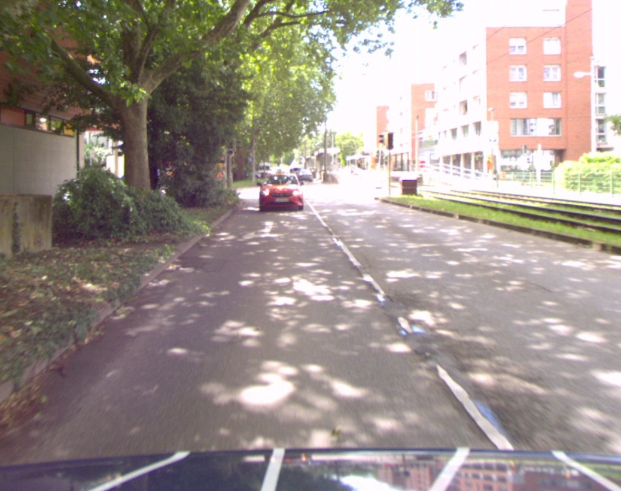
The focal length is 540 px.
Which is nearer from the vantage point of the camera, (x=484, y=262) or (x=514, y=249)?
(x=484, y=262)

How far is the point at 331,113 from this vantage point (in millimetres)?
59481

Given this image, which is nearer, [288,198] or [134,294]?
[134,294]

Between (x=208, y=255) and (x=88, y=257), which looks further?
(x=208, y=255)

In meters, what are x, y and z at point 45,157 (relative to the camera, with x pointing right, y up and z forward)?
(-10.56, 3.48, 20.76)

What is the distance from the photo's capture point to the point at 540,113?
5588 cm

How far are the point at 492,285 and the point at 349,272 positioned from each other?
219cm

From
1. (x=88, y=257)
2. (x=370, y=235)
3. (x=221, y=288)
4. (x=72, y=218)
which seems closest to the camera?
(x=221, y=288)

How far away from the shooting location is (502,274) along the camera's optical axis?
334 inches

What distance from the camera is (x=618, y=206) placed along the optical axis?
21490 mm

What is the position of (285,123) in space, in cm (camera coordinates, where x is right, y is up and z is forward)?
(-283, 1298, 5644)

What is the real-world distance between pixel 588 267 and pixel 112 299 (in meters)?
7.12

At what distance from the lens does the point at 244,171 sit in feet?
191

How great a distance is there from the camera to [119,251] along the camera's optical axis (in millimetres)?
10681

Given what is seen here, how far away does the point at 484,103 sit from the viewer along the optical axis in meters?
56.5

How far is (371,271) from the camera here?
8967 millimetres

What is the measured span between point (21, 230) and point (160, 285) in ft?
7.84

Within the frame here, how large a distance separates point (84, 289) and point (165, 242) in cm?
459

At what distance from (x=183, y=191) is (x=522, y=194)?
763 inches

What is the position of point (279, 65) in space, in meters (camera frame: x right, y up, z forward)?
(-1.61, 9.08, 26.52)

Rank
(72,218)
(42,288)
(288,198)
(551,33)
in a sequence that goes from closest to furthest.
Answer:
(42,288) < (72,218) < (288,198) < (551,33)

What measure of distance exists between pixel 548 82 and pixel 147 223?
179ft

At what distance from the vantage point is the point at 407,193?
26.7 m
